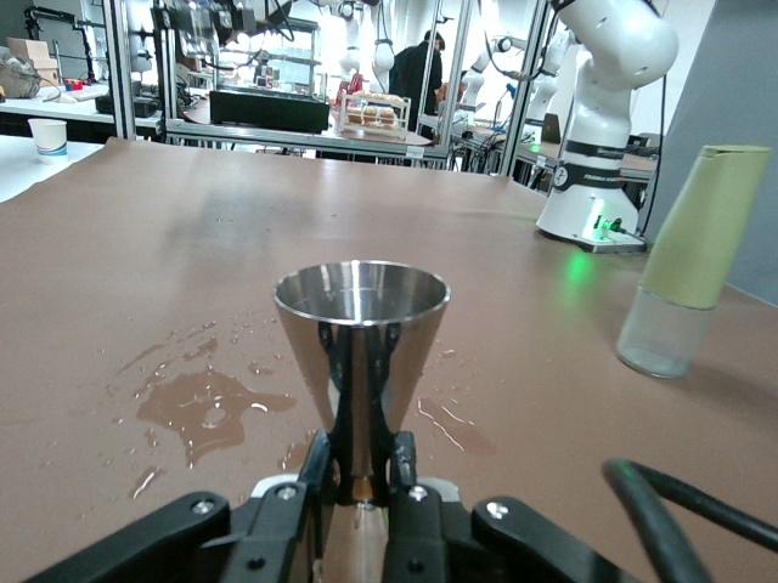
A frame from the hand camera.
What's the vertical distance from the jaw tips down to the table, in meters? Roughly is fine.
0.12 m.

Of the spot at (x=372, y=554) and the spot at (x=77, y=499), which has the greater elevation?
The spot at (x=372, y=554).

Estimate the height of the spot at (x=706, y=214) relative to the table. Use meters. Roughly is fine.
0.17 m.

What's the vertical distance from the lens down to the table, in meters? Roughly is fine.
0.25 m.

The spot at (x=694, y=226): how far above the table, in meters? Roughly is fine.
0.16 m.

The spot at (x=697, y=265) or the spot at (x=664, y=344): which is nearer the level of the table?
The spot at (x=664, y=344).

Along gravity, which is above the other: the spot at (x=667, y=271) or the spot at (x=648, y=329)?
The spot at (x=667, y=271).

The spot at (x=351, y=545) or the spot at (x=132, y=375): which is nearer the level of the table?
The spot at (x=132, y=375).

